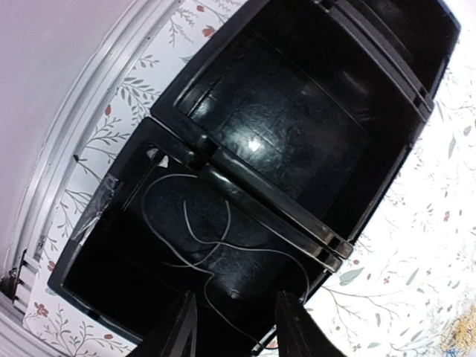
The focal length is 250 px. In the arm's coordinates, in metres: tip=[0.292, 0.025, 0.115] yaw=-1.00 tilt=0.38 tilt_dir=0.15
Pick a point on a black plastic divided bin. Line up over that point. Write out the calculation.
Black plastic divided bin: at (271, 149)
Where the gripper would land: (214, 225)
Gap right in the image ≈ 0.047 m
Gap up in the image ≈ 0.061 m
Image right, in the arm's axes = (cos(yaw), sin(yaw)) = (cos(-1.00), sin(-1.00)) = (0.540, -0.841)
Image up, in the arm's axes = (-sin(yaw), cos(yaw)) = (0.841, 0.540)
Move = gap right × image right + gap up × image up = 0.047 × (0.540, -0.841) + 0.061 × (0.841, 0.540) = (0.077, -0.007) m
Target = tip + move = (0.292, 0.025) + (0.077, -0.007) = (0.369, 0.018) m
Length of the move = √(0.077² + (-0.007)²) = 0.077 m
Lined up before the move (within 0.02 m)? 0.077 ≥ 0.02, so no
